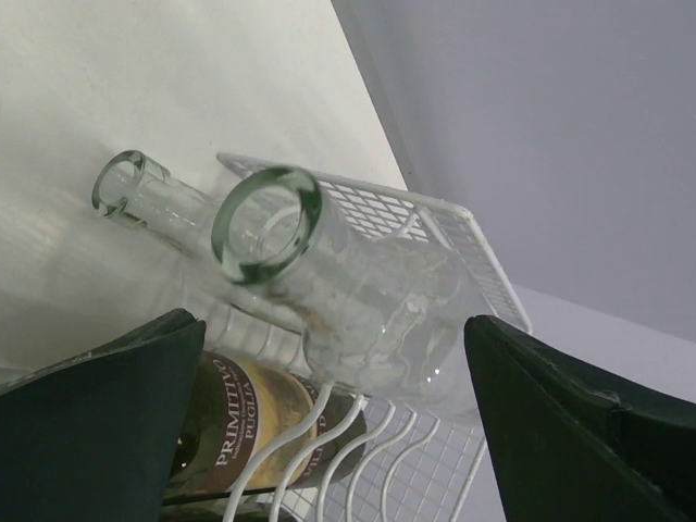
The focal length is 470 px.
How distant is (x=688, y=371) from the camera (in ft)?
1.541

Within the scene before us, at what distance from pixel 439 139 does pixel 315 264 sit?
0.350 metres

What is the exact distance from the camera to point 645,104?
29.4 cm

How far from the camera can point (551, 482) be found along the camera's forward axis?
3.51 inches

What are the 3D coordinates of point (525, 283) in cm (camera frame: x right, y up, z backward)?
(21.3, -2.7, -56.4)

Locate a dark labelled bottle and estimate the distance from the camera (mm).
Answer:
[247,419], 224 mm

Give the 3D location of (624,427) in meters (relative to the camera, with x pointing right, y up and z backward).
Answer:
(0.039, -0.024, -0.067)

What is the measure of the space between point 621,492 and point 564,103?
1.030 feet

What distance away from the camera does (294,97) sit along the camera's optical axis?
294mm

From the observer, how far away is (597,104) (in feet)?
1.025

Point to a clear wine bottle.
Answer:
(361, 315)

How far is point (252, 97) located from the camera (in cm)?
26.7

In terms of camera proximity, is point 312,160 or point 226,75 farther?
point 312,160

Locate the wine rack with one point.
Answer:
(405, 212)

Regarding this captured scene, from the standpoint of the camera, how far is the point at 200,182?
0.840 feet

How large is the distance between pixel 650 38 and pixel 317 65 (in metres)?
0.193

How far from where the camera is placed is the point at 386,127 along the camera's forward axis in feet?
1.283

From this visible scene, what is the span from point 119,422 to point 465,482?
0.887ft

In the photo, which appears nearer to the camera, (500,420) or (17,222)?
(500,420)

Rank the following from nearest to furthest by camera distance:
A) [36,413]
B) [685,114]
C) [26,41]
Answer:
[36,413] < [26,41] < [685,114]
